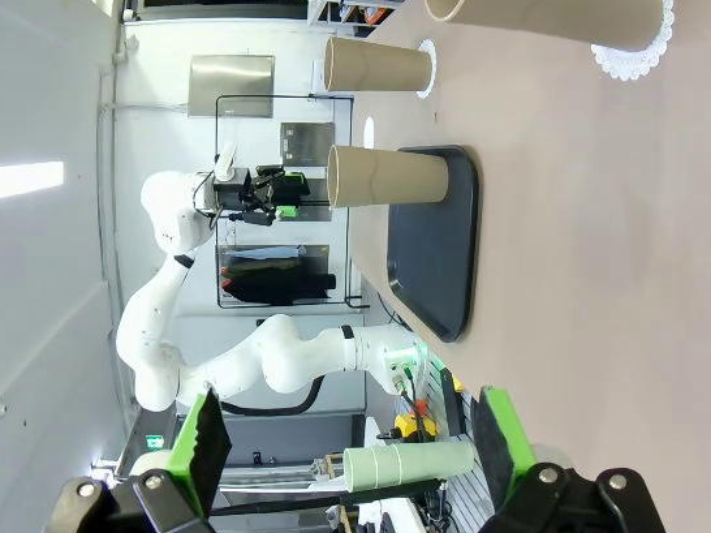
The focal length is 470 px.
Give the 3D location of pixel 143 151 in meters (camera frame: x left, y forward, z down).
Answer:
(1.951, 3.956, -1.067)

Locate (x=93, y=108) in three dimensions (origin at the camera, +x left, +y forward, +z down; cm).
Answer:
(218.1, 334.6, -132.6)

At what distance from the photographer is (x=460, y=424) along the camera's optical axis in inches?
36.06

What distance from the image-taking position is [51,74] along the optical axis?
2.465 metres

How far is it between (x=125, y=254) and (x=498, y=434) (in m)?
4.548

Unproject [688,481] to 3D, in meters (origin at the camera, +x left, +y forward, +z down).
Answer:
(-0.227, 0.237, 0.144)

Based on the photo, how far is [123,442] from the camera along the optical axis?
414.1cm

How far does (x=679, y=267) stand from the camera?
0.869 ft

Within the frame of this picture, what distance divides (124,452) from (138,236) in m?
2.086

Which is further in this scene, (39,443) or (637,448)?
(39,443)

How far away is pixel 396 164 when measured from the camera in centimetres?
61.2

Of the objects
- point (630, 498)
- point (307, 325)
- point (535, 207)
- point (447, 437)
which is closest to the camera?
point (630, 498)

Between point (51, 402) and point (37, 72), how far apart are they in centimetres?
214.0

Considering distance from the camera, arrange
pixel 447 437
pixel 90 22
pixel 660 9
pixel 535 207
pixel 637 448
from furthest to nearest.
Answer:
pixel 90 22
pixel 447 437
pixel 535 207
pixel 637 448
pixel 660 9

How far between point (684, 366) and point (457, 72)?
47.8cm

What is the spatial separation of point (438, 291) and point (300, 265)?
3.643 m

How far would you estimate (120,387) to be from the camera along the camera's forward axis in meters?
4.179

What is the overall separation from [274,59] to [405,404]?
377.7cm

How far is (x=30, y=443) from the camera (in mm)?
2197

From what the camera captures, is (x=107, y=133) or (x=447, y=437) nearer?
(x=447, y=437)

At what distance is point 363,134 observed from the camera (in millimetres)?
1113

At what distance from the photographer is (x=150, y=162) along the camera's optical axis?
3.989m

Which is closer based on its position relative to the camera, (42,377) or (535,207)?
(535,207)
